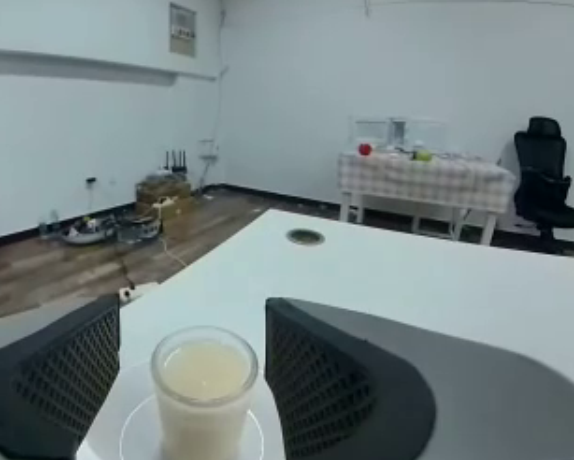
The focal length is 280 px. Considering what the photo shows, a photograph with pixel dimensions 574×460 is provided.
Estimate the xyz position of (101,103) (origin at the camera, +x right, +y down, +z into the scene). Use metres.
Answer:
(-1.499, -1.015, 1.810)

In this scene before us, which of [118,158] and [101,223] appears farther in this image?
[118,158]

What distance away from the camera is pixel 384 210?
9.588 feet

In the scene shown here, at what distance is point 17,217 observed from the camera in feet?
4.75

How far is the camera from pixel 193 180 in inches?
124.02

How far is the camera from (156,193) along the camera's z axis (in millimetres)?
2400

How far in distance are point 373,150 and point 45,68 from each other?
250.3 centimetres

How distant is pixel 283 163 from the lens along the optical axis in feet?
10.39

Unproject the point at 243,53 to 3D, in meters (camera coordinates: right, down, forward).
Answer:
(-0.396, -2.020, 2.827)

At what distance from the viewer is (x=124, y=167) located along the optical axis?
222.7 cm

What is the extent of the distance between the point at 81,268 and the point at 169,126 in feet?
5.78

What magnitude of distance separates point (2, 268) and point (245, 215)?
6.873 ft

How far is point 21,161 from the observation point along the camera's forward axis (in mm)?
1356

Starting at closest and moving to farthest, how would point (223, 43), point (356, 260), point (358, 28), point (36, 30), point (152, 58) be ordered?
point (356, 260) → point (36, 30) → point (152, 58) → point (358, 28) → point (223, 43)

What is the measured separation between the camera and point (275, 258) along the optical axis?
1.451ft

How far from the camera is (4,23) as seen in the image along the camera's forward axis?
84.9 centimetres

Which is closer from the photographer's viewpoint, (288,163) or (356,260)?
(356,260)

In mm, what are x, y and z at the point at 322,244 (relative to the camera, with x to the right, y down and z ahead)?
(59, 24, 497)

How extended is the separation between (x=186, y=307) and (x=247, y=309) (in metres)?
0.07

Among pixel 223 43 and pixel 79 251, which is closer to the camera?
pixel 79 251

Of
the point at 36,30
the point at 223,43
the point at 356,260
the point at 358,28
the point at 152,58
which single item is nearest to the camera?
the point at 356,260

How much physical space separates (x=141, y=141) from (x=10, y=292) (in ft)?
5.81

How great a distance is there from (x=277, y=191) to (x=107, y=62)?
2.27 m
